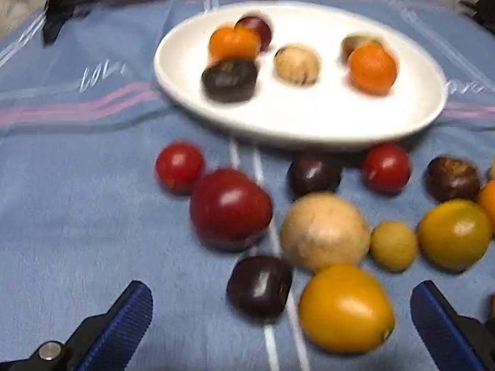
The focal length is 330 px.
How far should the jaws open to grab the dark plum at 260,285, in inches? I'd say 1.0 inches.
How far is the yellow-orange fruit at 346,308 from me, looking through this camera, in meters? Its depth is about 0.119 meters.
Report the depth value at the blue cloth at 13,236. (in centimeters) Depth: 15.3 centimeters.
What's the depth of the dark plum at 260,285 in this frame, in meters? Depth: 0.135 meters.
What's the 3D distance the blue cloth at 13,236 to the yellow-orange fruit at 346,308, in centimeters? approx 19.4 centimeters
